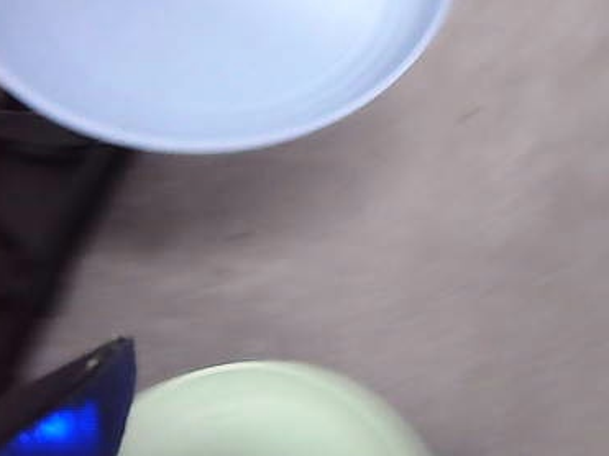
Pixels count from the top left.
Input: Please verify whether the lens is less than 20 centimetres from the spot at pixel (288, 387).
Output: no
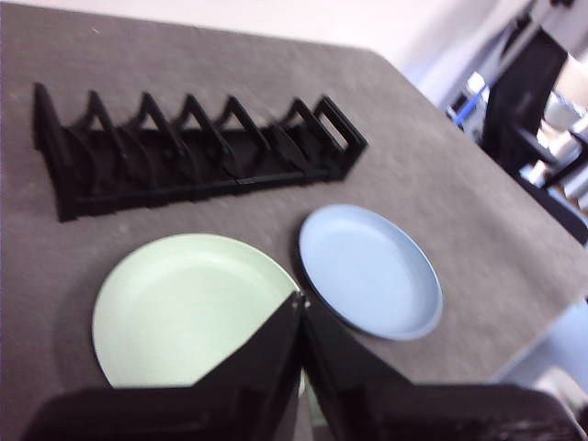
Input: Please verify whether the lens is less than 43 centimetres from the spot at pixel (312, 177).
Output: no
